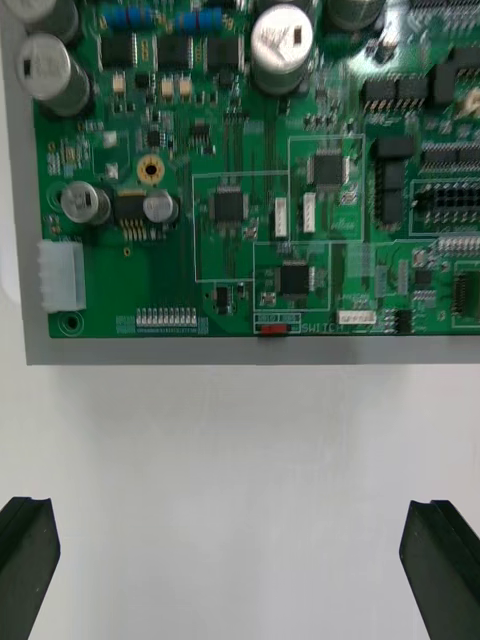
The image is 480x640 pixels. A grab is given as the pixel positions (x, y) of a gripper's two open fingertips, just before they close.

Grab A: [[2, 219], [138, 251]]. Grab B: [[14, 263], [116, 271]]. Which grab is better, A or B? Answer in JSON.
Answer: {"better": "B", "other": "blocked"}

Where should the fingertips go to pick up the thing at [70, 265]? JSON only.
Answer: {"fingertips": [[19, 276], [112, 276]]}

